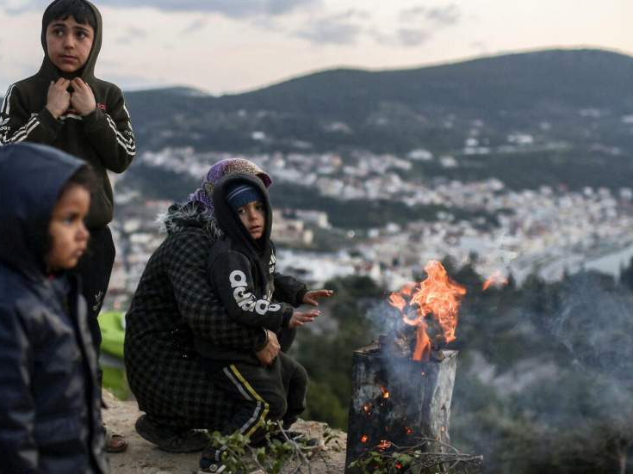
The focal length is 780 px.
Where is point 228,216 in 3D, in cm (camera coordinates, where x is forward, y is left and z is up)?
(407, 46, 11)

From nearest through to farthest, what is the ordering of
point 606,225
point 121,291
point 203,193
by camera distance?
point 203,193 < point 121,291 < point 606,225

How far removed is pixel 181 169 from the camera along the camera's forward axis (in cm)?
5404

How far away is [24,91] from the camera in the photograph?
13.0ft

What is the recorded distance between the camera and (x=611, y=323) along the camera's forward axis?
12.2 meters

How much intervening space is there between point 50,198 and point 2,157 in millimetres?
229

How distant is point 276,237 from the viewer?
5284cm

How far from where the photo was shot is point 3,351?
2.17 meters

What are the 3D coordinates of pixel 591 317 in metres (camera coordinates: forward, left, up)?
(11.55, -3.96, -1.16)

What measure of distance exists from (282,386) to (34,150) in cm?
245

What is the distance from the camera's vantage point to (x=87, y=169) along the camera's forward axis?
2373mm

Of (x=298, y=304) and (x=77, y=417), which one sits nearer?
(x=77, y=417)

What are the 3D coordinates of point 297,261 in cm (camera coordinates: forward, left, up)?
(4247, 103, -130)

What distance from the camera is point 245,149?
68.8m

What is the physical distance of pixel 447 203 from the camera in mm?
71475

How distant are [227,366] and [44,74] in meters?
1.82

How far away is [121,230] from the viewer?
42.5 m

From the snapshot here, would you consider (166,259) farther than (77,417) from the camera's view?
Yes

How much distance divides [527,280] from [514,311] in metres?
4.34

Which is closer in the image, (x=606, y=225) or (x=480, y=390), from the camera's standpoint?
(x=480, y=390)

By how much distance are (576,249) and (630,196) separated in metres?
15.6

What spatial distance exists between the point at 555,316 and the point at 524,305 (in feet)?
26.5

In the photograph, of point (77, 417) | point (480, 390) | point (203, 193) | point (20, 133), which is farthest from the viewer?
point (480, 390)
